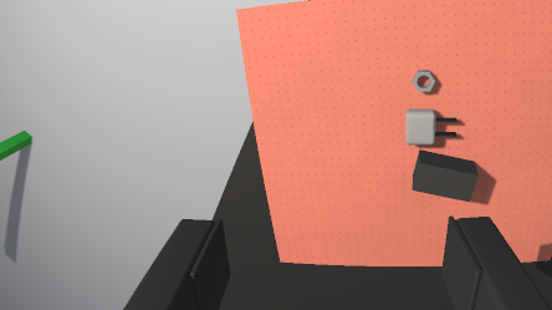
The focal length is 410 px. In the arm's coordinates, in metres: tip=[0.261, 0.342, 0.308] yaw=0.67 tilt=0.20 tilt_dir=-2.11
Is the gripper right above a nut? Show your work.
Nut: pixel (423, 74)
Going straight down, the gripper lands at: (386, 80)
Gap right in the picture ≈ 0.030 m
Gap up in the picture ≈ 0.009 m
Picture right, in the arm's axes = (cos(yaw), sin(yaw)) = (cos(0.67), sin(0.67)) = (0.784, 0.621)
Picture up, in the arm's axes = (-sin(yaw), cos(yaw)) = (-0.621, 0.784)
Move = gap right * picture right + gap up * picture up = 0.030 * (0.784, 0.621) + 0.009 * (-0.621, 0.784) = (0.018, 0.026) m
New position = tip + move = (0.261, 0.342) + (0.018, 0.026) = (0.279, 0.368) m
Distance to move = sqrt(0.018^2 + 0.026^2) = 0.032 m
Lined up (within 0.02 m)? 0.032 >= 0.02, so no
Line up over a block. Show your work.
Block: pixel (444, 176)
Going straight down, the gripper lands at: (386, 80)
Gap right in the picture ≈ 0.053 m
Gap up in the picture ≈ -0.070 m
Picture right, in the arm's axes = (cos(yaw), sin(yaw)) = (cos(0.67), sin(0.67)) = (0.784, 0.621)
Picture up, in the arm's axes = (-sin(yaw), cos(yaw)) = (-0.621, 0.784)
Move = gap right * picture right + gap up * picture up = 0.053 * (0.784, 0.621) + (-0.070) * (-0.621, 0.784) = (0.085, -0.022) m
New position = tip + move = (0.261, 0.342) + (0.085, -0.022) = (0.346, 0.320) m
Distance to move = sqrt(0.085^2 + (-0.022)^2) = 0.088 m
Lined up before moving (within 0.02 m)? 0.088 >= 0.02, so no
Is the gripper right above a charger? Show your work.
Charger: pixel (424, 127)
Going straight down, the gripper lands at: (386, 80)
Gap right in the picture ≈ 0.034 m
Gap up in the picture ≈ -0.033 m
Picture right, in the arm's axes = (cos(yaw), sin(yaw)) = (cos(0.67), sin(0.67)) = (0.784, 0.621)
Picture up, in the arm's axes = (-sin(yaw), cos(yaw)) = (-0.621, 0.784)
Move = gap right * picture right + gap up * picture up = 0.034 * (0.784, 0.621) + (-0.033) * (-0.621, 0.784) = (0.047, -0.005) m
New position = tip + move = (0.261, 0.342) + (0.047, -0.005) = (0.308, 0.337) m
Distance to move = sqrt(0.047^2 + (-0.005)^2) = 0.047 m
Lined up (within 0.02 m)? 0.047 >= 0.02, so no
